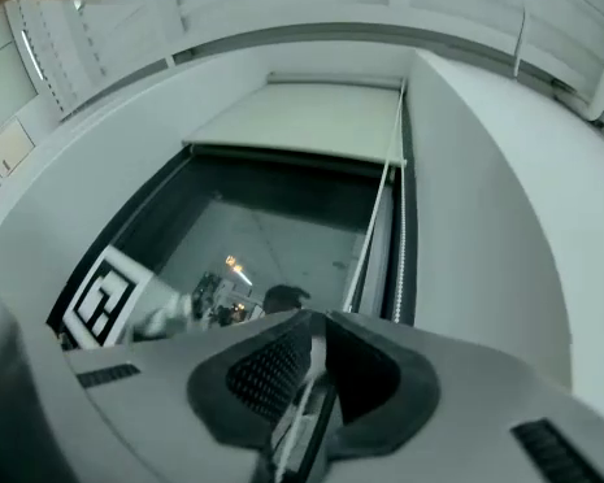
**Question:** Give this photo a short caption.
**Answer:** Gripper at a dark window

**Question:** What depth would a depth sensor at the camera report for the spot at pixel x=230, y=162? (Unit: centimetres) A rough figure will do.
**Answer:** 54 cm.

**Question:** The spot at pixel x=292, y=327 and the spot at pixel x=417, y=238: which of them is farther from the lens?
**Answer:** The spot at pixel x=417, y=238.

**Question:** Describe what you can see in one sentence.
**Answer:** My gripper is in front of a recessed window with a partly lowered pale roller blind, a cord hanging down on its right, and a black-and-white square marker at the lower left.

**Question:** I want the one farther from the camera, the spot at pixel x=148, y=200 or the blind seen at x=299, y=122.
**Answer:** The blind seen at x=299, y=122.

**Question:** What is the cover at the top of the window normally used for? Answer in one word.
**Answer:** Shading

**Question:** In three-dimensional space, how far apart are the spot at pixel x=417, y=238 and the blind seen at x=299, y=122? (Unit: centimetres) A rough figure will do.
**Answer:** 50 cm.

